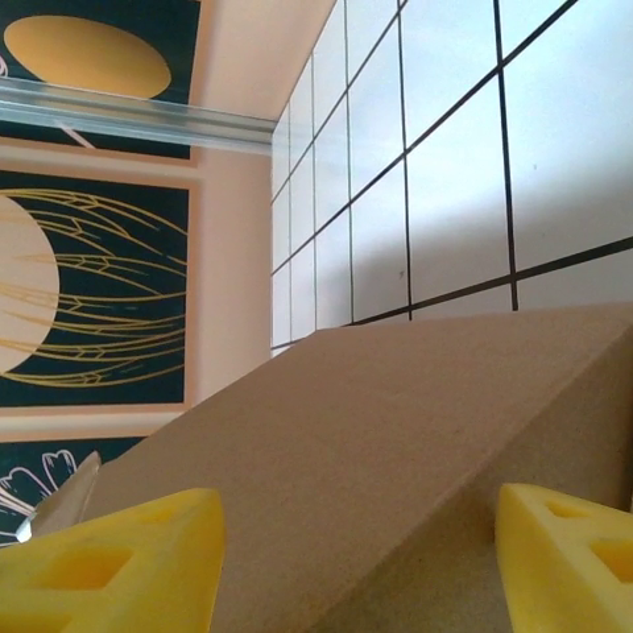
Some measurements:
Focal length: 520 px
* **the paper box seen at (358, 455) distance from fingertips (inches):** 1.4
